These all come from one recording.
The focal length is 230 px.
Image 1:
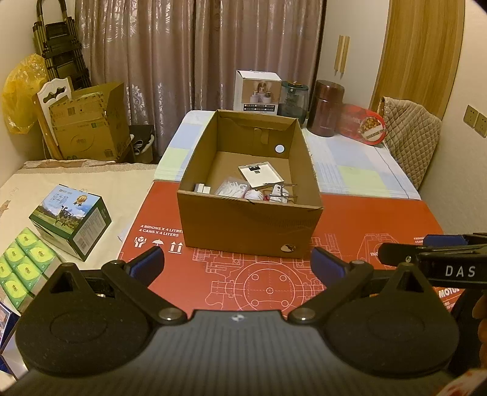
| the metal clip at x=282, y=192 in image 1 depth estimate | 0.498 metres |
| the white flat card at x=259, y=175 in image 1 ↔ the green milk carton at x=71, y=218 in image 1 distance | 0.609 metres |
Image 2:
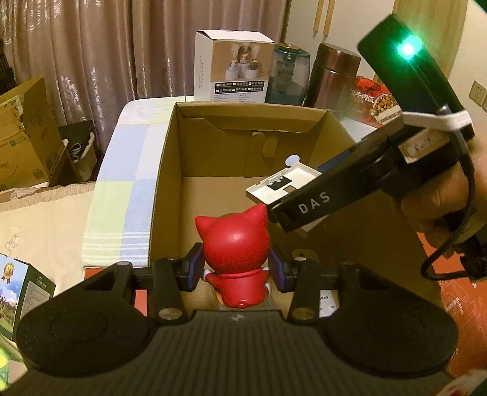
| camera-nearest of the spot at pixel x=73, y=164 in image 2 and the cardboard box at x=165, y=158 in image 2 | The cardboard box at x=165, y=158 in image 2 |
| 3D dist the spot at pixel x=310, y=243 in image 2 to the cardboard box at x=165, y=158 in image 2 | 0.208 metres |
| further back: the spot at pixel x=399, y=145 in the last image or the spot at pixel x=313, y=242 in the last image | The spot at pixel x=313, y=242 in the last image |
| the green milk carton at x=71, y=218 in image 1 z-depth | 0.596 metres |
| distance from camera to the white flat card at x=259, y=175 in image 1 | 0.567 metres |
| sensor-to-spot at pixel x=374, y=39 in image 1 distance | 0.672 metres |
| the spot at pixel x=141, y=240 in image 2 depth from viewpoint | 0.270 metres |
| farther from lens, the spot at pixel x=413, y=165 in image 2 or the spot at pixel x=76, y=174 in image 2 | The spot at pixel x=76, y=174 in image 2 |
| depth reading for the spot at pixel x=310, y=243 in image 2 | 0.286 metres |
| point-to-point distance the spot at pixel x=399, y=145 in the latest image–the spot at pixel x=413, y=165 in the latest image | 0.017 metres |
